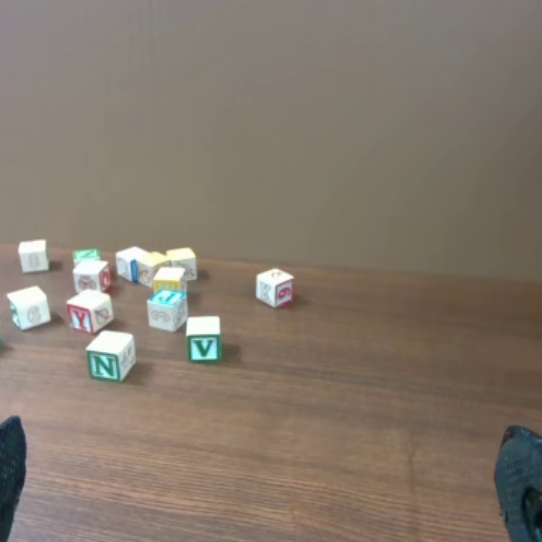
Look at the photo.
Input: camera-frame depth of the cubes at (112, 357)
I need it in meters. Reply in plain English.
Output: In this image, the depth of the cubes at (112, 357) is roughly 0.405 meters.
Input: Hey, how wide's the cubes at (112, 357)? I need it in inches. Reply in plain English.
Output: The span of the cubes at (112, 357) from edge to edge is 1.6 inches.
